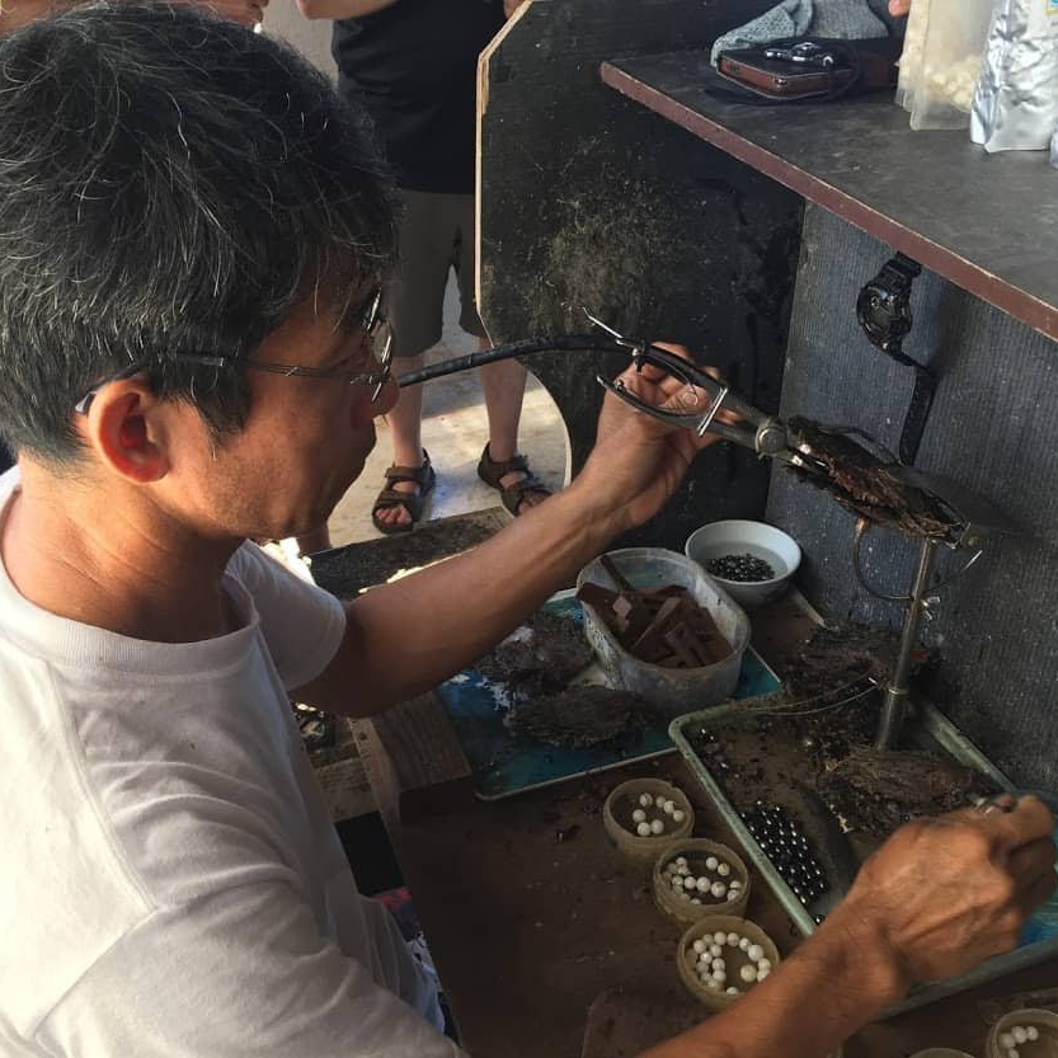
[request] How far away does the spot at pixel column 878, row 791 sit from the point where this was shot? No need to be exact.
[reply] approximately 1.1m
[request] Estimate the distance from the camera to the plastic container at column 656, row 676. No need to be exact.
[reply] approximately 1.2m
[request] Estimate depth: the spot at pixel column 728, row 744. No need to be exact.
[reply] approximately 1.2m
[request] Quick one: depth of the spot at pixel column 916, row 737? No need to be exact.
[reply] approximately 1.2m
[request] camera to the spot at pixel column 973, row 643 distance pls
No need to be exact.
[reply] approximately 1.2m
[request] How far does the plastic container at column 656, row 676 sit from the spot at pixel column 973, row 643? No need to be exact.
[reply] approximately 0.2m
